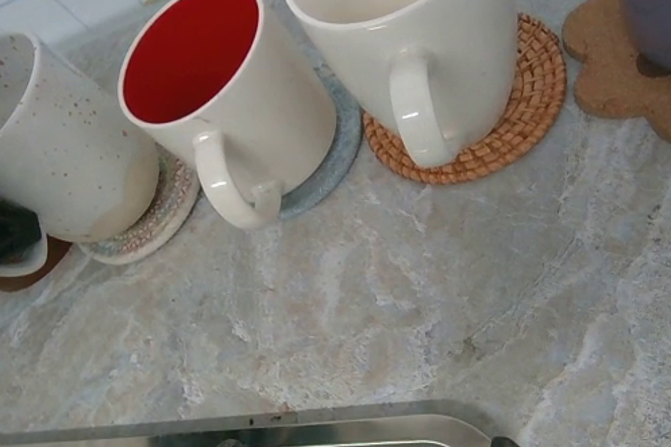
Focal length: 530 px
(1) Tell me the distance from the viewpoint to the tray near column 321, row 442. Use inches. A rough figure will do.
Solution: 9in from the camera.
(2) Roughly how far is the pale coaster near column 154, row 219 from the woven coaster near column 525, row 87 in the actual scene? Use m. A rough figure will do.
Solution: It's about 0.23m.
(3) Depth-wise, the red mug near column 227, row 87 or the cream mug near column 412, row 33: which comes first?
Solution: Going with the cream mug.
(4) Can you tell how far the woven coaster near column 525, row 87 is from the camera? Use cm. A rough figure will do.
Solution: 26cm, roughly.
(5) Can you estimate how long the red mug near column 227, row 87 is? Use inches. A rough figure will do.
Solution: Somewhere around 4in.
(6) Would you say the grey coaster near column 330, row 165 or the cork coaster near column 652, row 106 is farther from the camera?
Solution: The grey coaster sits farther back.
